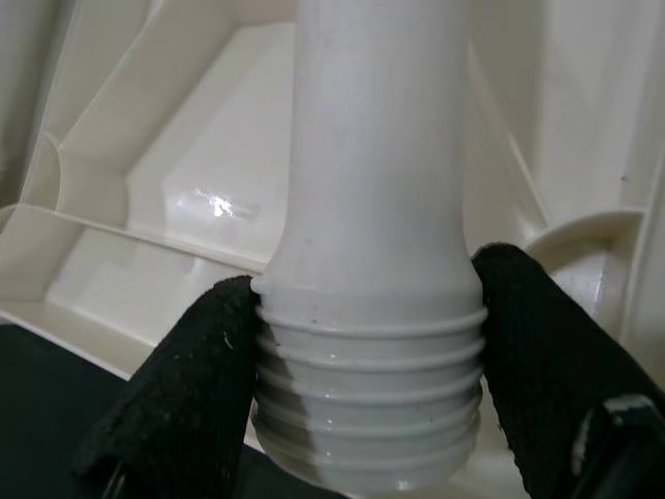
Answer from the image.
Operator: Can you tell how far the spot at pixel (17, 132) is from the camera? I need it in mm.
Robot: 209 mm
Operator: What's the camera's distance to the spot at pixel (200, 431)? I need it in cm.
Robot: 6.1 cm
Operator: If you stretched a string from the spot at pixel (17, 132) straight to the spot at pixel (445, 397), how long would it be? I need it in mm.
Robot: 239 mm
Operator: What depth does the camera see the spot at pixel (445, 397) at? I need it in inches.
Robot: 3.0 in
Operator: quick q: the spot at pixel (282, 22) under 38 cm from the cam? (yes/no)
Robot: yes
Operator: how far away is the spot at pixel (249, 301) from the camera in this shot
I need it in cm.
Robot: 8.4 cm
